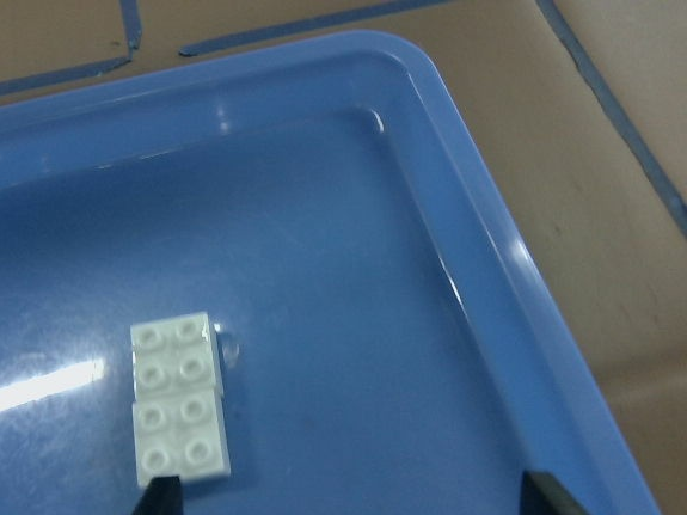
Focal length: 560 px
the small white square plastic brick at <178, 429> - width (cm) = 3
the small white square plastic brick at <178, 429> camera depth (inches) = 8
